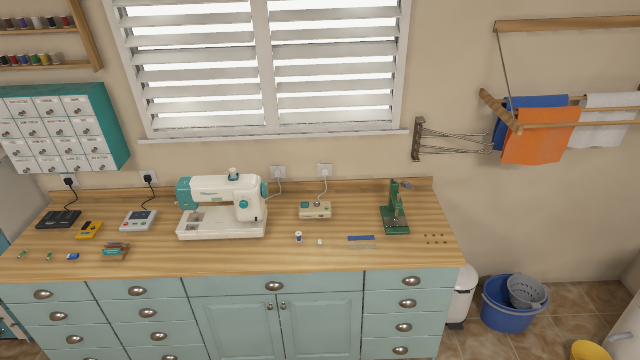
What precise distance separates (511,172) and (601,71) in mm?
634

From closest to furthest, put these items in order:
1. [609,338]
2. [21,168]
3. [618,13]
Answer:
[618,13], [21,168], [609,338]

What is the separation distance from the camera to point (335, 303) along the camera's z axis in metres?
1.821

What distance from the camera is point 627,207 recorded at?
7.418ft

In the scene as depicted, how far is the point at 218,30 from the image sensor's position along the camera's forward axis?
5.668 feet

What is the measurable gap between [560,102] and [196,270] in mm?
1824

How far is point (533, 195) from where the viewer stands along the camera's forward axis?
86.42 inches

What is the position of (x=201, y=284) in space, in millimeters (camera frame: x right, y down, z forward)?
(-550, 485, 1720)

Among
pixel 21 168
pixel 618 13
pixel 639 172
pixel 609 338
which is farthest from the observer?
pixel 639 172

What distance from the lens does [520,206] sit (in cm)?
224.1

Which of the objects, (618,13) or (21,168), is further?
(21,168)

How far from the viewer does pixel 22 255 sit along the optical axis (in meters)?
1.763

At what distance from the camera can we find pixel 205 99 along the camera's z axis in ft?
6.292

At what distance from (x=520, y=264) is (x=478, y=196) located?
28.70 inches

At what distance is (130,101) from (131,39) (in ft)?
0.996

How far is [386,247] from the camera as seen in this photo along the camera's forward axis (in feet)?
5.690

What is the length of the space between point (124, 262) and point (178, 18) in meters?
1.124

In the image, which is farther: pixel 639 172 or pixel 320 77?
pixel 639 172

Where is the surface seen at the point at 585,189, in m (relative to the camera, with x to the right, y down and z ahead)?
(1.559, 0.056, 2.177)

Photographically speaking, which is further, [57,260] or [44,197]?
[44,197]

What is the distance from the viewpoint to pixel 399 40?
166.2 centimetres

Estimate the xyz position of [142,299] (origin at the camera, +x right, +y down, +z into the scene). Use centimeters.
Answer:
(-85.0, 57.2, 177.5)

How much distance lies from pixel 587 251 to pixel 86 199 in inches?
124.47
